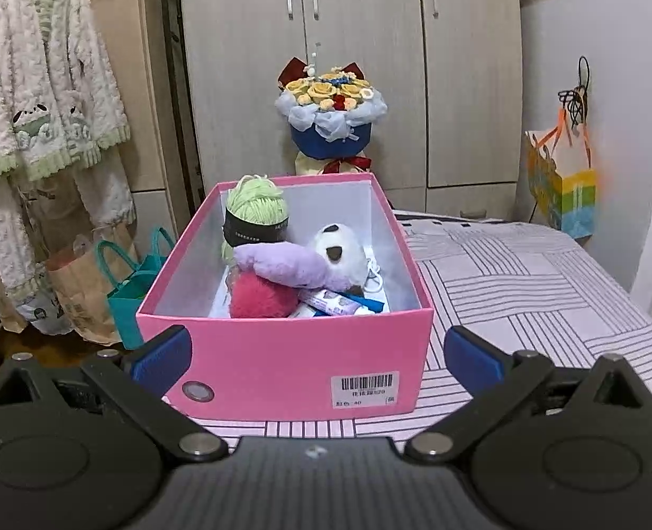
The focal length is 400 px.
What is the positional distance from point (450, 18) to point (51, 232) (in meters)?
1.62

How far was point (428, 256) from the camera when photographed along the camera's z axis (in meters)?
0.52

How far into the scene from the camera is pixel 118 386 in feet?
0.25

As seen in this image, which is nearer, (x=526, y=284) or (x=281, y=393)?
(x=281, y=393)

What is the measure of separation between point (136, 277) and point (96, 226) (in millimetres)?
273

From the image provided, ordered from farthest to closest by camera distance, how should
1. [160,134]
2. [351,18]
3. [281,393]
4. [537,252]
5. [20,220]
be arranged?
[160,134] > [351,18] > [20,220] > [537,252] > [281,393]

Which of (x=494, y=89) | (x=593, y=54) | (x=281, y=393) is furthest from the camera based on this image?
(x=494, y=89)

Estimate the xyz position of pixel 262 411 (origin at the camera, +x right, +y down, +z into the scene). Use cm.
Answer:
(-4.9, 11.6, 29.4)

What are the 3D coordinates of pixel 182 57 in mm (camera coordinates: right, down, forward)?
(-426, -614, 1005)

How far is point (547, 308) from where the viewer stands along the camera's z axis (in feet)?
1.34

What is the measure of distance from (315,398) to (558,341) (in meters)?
0.26

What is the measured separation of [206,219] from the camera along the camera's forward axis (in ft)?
1.41

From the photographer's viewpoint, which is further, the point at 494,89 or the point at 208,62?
the point at 494,89

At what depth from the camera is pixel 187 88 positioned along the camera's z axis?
3.418ft

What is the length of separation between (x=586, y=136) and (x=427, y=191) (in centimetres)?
55.7

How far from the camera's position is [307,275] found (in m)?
0.35

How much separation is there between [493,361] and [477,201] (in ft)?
4.18

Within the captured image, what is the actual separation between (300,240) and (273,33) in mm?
762

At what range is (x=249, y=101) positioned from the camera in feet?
3.47

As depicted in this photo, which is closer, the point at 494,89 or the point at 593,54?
the point at 593,54

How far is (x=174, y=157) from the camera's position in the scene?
4.214ft

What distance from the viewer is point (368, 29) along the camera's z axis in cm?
97.8

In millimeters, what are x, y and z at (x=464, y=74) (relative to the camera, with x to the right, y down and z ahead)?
(430, -573, 1053)
